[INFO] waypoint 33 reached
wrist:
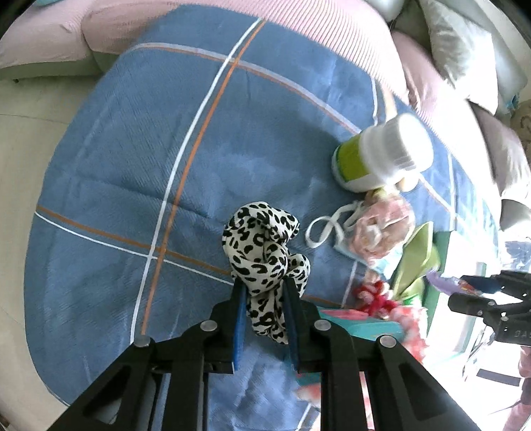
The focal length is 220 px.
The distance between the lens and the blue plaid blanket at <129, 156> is 141 millimeters.
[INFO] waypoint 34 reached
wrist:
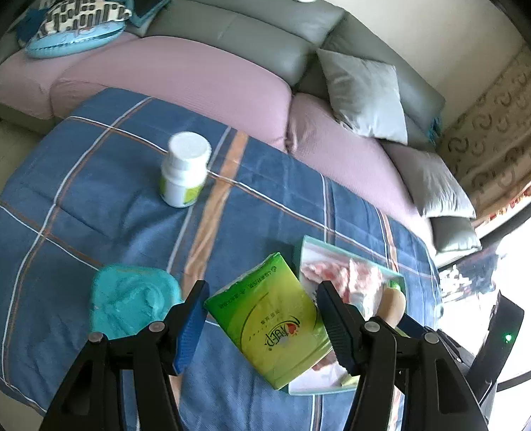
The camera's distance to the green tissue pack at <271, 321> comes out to 94 millimeters.
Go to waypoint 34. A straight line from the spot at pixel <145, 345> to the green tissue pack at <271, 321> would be 58 millimeters long.
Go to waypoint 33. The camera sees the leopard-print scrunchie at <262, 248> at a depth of 115 millimeters.
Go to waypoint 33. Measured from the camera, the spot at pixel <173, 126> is 154 millimeters away.
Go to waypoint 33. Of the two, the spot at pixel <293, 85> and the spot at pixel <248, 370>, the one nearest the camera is the spot at pixel <248, 370>.
